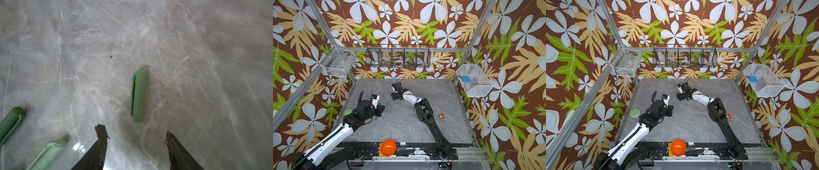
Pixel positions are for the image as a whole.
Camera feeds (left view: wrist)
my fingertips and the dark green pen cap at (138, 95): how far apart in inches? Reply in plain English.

The distance separating the dark green pen cap at (138, 95) from the fingertips is 1.7 inches.

